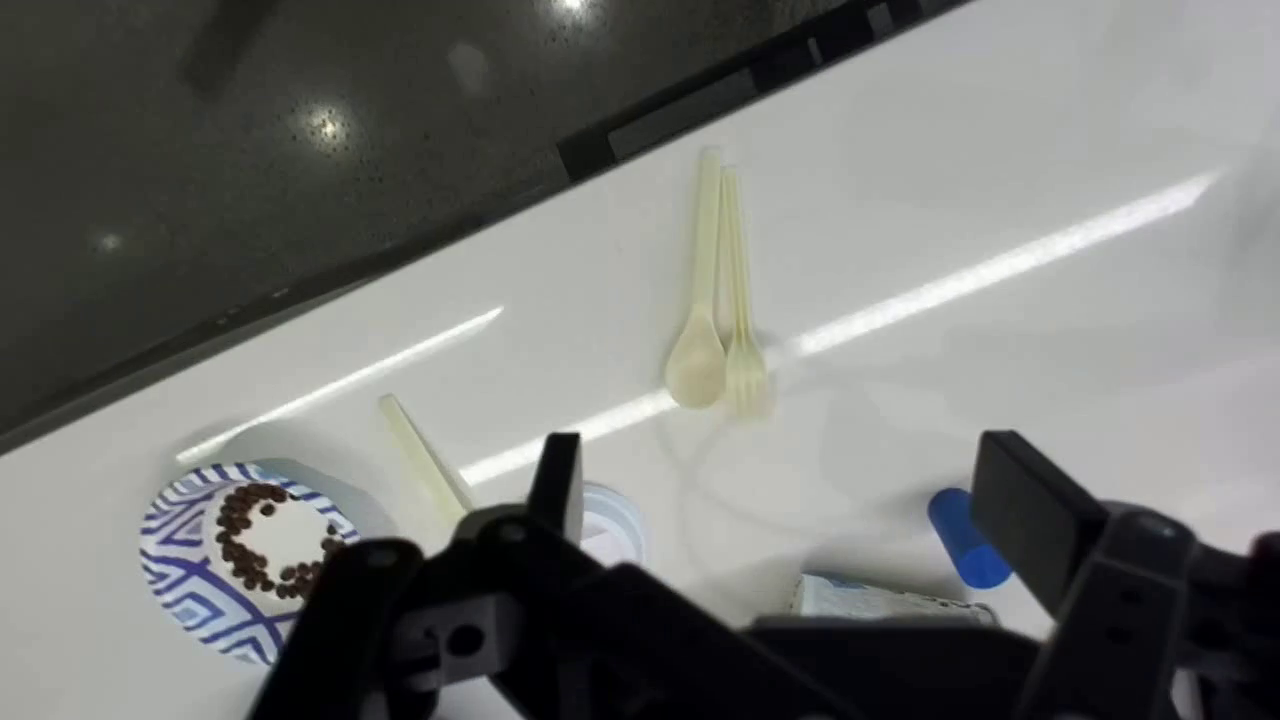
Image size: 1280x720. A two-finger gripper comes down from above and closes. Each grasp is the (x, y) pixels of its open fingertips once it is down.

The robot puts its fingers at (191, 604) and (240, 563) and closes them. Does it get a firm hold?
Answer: Yes

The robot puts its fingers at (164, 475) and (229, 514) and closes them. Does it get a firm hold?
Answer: Yes

